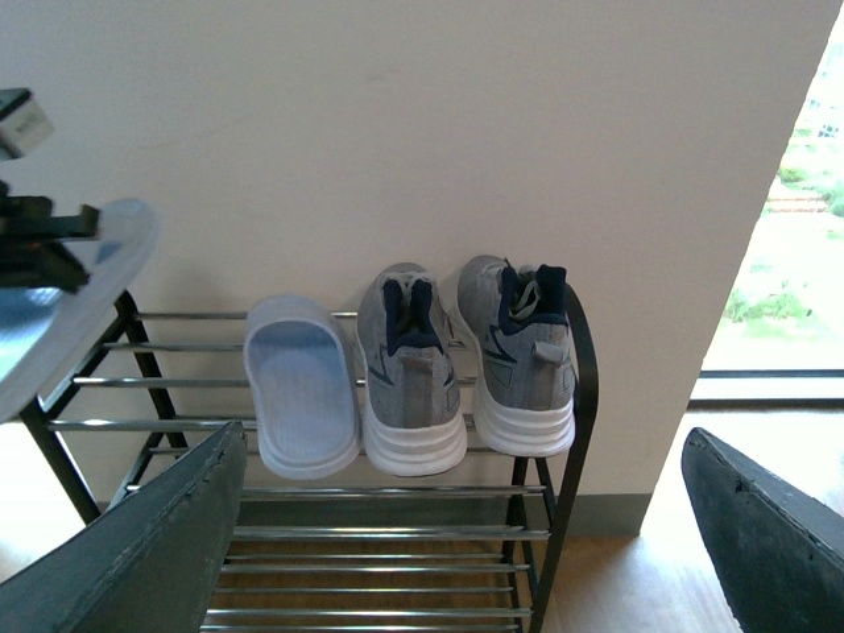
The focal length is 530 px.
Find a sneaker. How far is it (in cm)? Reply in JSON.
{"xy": [414, 429], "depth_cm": 40.9}
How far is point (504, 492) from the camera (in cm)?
66.8
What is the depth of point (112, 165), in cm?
55.3
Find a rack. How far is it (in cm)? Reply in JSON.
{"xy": [412, 554], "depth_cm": 92.5}
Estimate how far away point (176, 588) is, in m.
0.076
